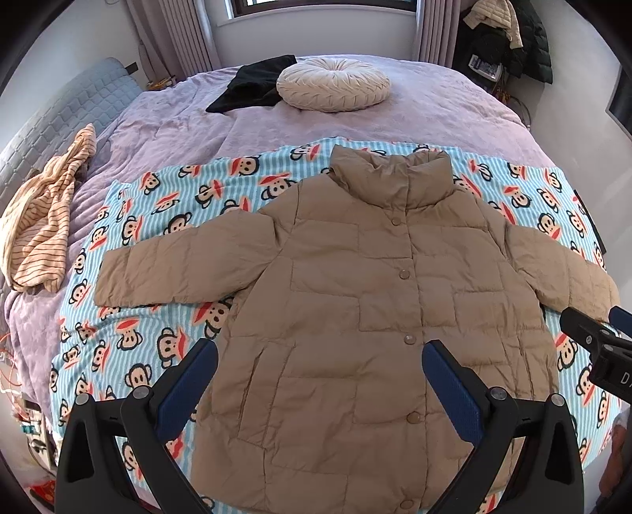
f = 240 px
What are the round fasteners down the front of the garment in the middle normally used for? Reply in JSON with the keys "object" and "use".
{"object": "buttons", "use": "fastening the front of a garment closed"}

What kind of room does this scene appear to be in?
A bedroom

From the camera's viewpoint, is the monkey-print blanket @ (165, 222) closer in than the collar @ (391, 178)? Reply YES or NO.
NO

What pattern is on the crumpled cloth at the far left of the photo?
Stripes

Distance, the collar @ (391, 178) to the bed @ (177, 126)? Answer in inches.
33.3

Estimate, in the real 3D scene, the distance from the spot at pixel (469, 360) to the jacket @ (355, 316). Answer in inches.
6.8

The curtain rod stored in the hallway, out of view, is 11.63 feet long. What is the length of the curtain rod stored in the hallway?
The curtain rod is 11.63 feet long.

